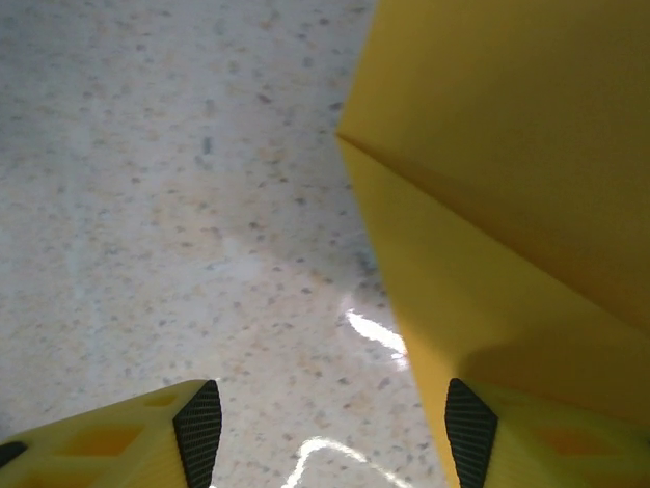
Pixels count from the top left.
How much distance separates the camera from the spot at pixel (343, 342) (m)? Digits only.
0.120
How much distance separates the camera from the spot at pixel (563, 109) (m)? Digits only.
0.075
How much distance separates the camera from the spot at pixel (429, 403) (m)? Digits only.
0.109
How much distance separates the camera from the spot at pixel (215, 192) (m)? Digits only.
0.132
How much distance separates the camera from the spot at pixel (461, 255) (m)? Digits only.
0.092
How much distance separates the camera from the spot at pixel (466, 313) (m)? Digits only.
0.095
